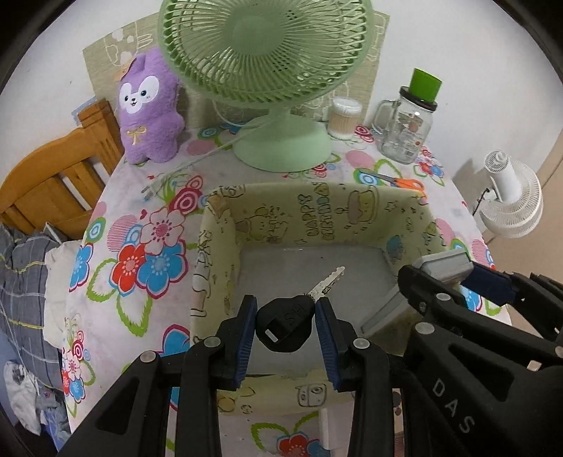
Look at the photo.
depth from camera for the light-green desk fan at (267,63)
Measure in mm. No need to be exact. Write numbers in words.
one hundred forty-seven millimetres
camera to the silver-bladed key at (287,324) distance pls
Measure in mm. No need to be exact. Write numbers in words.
one hundred ten millimetres
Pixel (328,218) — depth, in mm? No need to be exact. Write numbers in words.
one hundred ninety-eight millimetres
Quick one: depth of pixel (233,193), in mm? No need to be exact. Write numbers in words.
one hundred sixty-five millimetres
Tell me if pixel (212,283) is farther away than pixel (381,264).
no
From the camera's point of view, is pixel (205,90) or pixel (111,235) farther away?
pixel (111,235)
